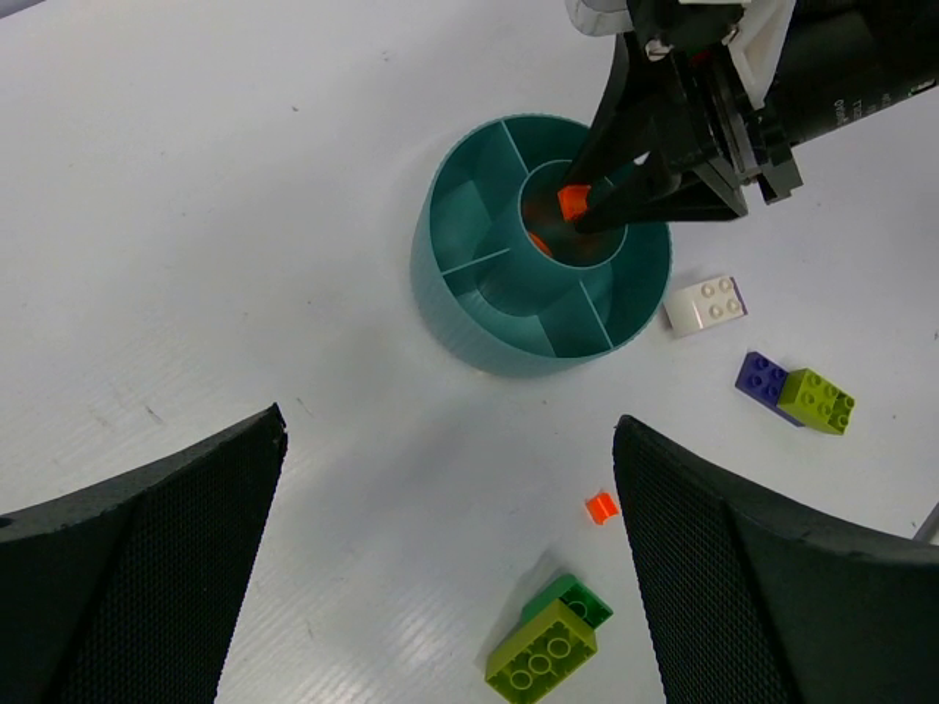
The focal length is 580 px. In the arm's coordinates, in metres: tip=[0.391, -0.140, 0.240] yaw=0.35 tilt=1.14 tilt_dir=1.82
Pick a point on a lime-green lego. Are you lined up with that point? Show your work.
Lime-green lego: at (539, 657)
Spot straight below the gripper: (379, 467)
Gap right in the picture: about 0.098 m
Gap up in the picture: about -0.110 m
Picture right, in the arm's axes = (cos(yaw), sin(yaw)) = (cos(0.35), sin(0.35)) = (0.939, 0.343)
Picture up, in the arm's axes = (-sin(yaw), cos(yaw)) = (-0.343, 0.939)
Move = gap right * picture right + gap up * picture up = 0.098 * (0.939, 0.343) + (-0.110) * (-0.343, 0.939) = (0.130, -0.070) m
New position = tip + move = (0.391, -0.140) + (0.130, -0.070) = (0.521, -0.210) m
Distance to move = sqrt(0.130^2 + (-0.070)^2) = 0.148 m
Lined up (within 0.02 m)? 0.148 >= 0.02, so no
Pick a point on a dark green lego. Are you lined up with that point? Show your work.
Dark green lego: at (583, 596)
Spot straight below the gripper: (379, 467)
Gap right in the picture: about 0.124 m
Gap up in the picture: about -0.076 m
Picture right, in the arm's axes = (cos(yaw), sin(yaw)) = (cos(0.35), sin(0.35)) = (0.939, 0.343)
Picture up, in the arm's axes = (-sin(yaw), cos(yaw)) = (-0.343, 0.939)
Move = gap right * picture right + gap up * picture up = 0.124 * (0.939, 0.343) + (-0.076) * (-0.343, 0.939) = (0.143, -0.029) m
New position = tip + move = (0.391, -0.140) + (0.143, -0.029) = (0.534, -0.169) m
Distance to move = sqrt(0.143^2 + (-0.029)^2) = 0.146 m
Lined up (within 0.02 m)? 0.146 >= 0.02, so no
